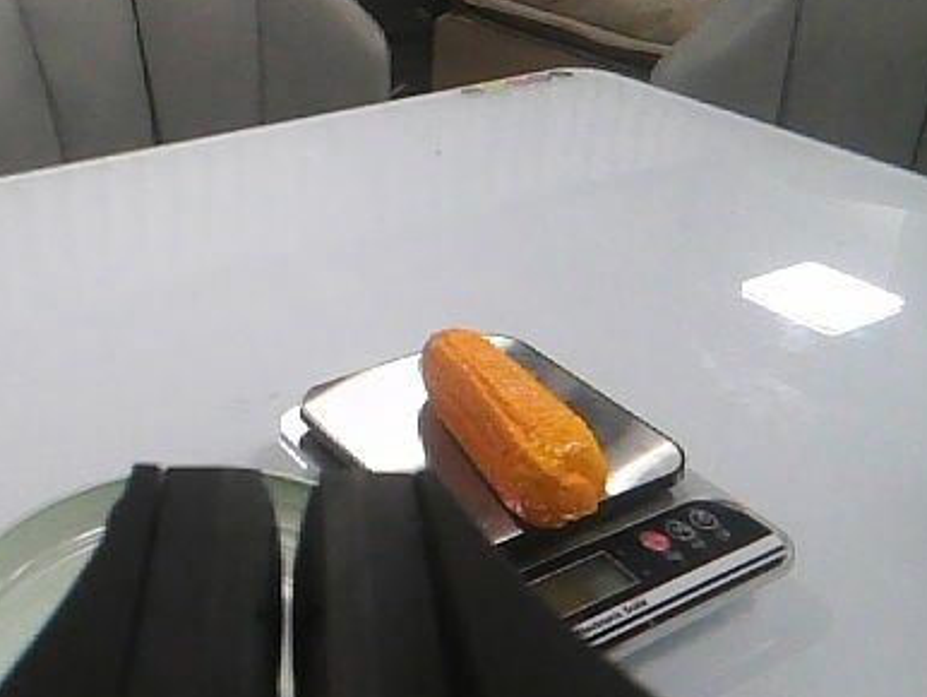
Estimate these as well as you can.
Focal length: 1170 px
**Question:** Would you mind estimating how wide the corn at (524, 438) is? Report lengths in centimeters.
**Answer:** 4.5 cm

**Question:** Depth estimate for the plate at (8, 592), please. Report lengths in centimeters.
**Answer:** 48.0 cm

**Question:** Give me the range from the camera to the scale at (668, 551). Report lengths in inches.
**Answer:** 19.5 in

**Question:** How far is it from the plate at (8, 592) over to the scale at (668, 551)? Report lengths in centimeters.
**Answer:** 27.4 cm

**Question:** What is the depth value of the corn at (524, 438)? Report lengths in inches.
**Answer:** 18.8 in

